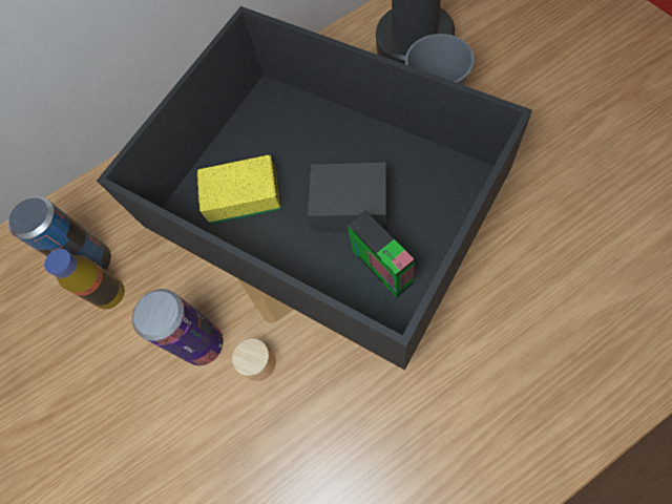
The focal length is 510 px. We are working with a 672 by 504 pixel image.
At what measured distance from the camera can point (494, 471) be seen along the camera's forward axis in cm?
53.5

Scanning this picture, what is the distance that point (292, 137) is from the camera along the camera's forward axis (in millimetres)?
731

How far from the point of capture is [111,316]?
65.5 cm

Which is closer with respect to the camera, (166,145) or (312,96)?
(166,145)

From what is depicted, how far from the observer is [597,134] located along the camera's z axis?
680 mm

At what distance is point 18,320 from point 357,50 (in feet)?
1.816

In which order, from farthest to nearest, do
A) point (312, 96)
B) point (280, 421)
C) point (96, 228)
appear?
point (312, 96)
point (96, 228)
point (280, 421)

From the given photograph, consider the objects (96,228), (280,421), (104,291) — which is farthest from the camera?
(96,228)

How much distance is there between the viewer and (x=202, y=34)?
1.056 m

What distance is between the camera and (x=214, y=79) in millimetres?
688

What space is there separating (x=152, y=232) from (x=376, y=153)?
12.71 inches

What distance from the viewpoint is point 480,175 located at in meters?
0.672

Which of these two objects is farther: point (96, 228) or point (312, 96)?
point (312, 96)

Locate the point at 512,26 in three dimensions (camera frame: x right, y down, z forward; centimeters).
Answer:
(26.5, -33.7, 76.9)

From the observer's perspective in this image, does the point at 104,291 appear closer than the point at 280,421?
No

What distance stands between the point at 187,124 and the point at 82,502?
467 mm

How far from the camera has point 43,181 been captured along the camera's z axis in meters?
1.099

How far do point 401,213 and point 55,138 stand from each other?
773mm

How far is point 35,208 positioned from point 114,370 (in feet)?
0.690

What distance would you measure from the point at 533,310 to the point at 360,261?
21.2 cm

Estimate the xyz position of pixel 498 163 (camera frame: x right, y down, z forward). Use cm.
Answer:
(17.1, -9.4, 54.3)

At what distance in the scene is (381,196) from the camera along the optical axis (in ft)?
2.046

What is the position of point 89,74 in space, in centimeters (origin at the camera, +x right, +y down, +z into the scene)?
(-46.9, -33.9, 97.8)
